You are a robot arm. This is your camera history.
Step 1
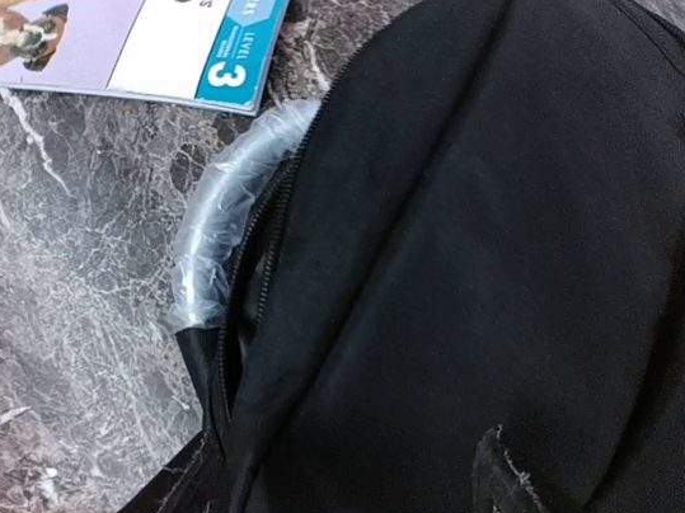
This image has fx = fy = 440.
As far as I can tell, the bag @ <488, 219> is 11.8cm from the camera.
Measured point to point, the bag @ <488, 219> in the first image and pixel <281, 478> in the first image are 9.5cm apart.
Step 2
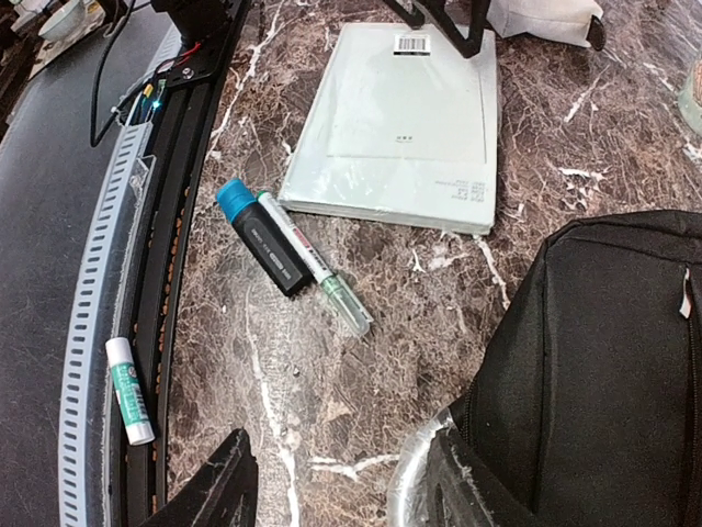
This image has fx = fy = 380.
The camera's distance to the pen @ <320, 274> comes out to 24.7cm.
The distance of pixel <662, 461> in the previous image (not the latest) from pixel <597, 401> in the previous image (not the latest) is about 3.9cm.
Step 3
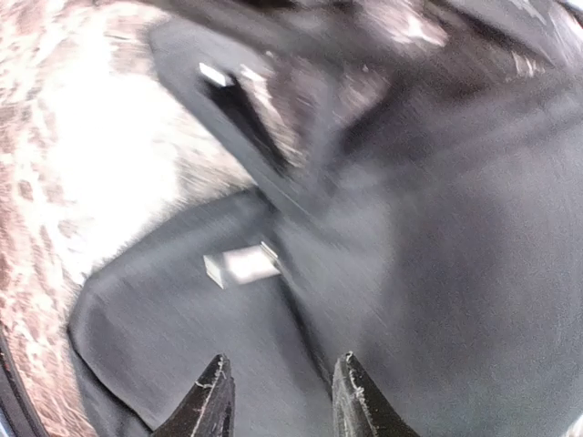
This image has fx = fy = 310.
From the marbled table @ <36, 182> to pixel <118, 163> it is 6.8cm.
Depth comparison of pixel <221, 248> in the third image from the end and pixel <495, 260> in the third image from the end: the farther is pixel <221, 248> in the third image from the end.
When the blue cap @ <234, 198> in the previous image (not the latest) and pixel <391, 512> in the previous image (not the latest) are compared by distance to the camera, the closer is pixel <391, 512> in the previous image (not the latest).
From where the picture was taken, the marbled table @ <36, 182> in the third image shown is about 16.9cm away.
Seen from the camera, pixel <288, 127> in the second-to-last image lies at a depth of 31.2cm.
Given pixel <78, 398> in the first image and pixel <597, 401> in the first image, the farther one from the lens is pixel <78, 398> in the first image.
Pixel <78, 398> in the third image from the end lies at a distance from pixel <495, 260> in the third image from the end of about 16.8cm.
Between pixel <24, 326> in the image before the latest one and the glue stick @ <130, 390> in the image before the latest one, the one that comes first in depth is the glue stick @ <130, 390> in the image before the latest one.
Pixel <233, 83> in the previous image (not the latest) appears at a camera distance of 35.2cm.
